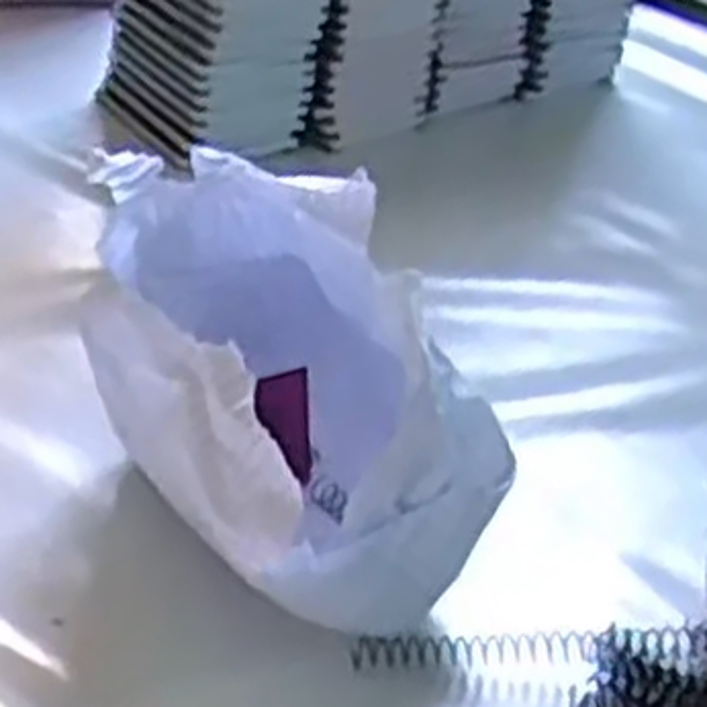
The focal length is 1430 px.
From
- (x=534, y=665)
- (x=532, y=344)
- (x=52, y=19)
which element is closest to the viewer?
(x=534, y=665)

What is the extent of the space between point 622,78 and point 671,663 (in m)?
0.69

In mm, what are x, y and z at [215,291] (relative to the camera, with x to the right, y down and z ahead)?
(-66, -30, 683)

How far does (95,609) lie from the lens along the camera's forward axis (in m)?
0.58

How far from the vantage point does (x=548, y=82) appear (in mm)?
1136

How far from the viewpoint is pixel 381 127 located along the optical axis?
1.04 metres

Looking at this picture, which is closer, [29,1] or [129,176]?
[129,176]

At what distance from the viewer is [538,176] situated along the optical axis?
108.9cm

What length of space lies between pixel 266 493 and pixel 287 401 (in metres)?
0.20

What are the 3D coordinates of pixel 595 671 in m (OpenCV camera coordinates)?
(0.096, 0.127, 0.587)

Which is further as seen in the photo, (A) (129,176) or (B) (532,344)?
(B) (532,344)

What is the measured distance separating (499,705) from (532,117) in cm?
66.7

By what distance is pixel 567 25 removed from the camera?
3.679 ft

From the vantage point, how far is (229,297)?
27.06 inches

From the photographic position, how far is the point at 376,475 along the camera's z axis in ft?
1.76

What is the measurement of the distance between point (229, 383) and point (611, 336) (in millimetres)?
355

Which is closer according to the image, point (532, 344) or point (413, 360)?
point (413, 360)

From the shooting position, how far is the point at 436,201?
1081 mm

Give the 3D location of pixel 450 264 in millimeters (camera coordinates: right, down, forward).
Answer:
(68, -63, 1015)

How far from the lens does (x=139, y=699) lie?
544 mm

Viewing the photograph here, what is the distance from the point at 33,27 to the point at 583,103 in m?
0.46

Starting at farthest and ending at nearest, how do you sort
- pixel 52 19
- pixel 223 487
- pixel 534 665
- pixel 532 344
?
pixel 52 19 > pixel 532 344 > pixel 534 665 > pixel 223 487

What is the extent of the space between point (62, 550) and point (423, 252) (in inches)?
18.85
